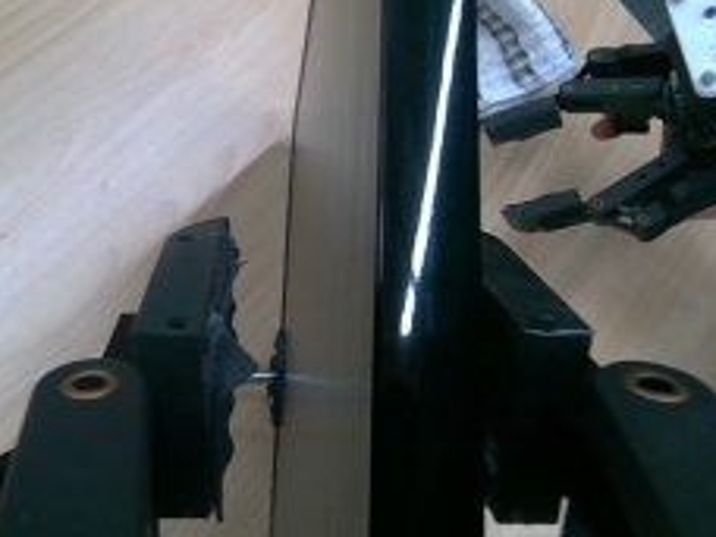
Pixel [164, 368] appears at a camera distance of 7.8 cm.
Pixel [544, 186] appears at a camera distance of 48.1 cm.
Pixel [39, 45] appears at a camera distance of 35.0 cm.
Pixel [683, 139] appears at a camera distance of 35.3 cm.
